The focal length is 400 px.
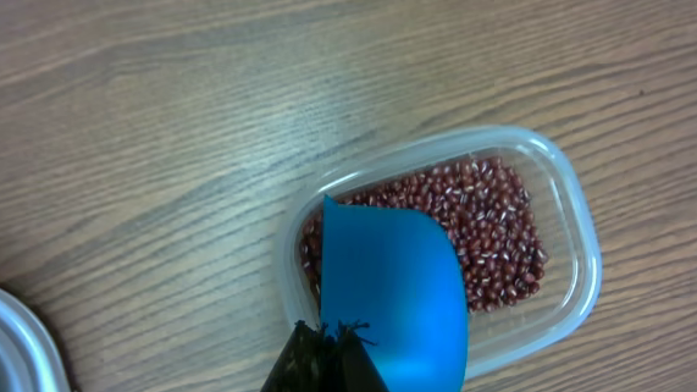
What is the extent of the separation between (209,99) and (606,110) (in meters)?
0.276

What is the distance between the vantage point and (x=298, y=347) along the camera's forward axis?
78 millimetres

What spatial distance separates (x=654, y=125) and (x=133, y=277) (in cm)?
37.5

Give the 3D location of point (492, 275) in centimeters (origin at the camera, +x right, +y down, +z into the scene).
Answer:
(8.5, 4.7, 23.5)

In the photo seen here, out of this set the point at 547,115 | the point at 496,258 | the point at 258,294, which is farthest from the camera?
the point at 547,115

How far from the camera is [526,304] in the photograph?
0.232 meters

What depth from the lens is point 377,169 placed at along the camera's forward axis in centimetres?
19.4

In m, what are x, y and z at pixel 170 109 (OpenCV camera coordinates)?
(-0.116, -0.057, 0.255)

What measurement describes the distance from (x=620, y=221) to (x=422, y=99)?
0.165 meters

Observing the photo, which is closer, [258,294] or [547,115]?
[258,294]

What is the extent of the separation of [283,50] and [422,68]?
0.311 ft

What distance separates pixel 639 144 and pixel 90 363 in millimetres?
402

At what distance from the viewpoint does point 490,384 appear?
272 millimetres

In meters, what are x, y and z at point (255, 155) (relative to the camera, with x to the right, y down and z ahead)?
(-0.061, -0.027, 0.260)

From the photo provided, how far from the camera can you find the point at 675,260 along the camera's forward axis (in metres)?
0.288

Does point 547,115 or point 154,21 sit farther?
point 547,115

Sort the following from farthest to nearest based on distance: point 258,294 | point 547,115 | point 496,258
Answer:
point 547,115
point 258,294
point 496,258

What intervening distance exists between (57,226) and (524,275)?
0.950 feet

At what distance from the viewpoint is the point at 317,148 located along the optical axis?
0.867 feet

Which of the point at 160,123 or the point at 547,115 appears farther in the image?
the point at 547,115

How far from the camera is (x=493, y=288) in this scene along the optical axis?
0.768 ft

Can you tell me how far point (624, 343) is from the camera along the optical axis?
282 mm

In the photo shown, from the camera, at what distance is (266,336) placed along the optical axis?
10.12 inches
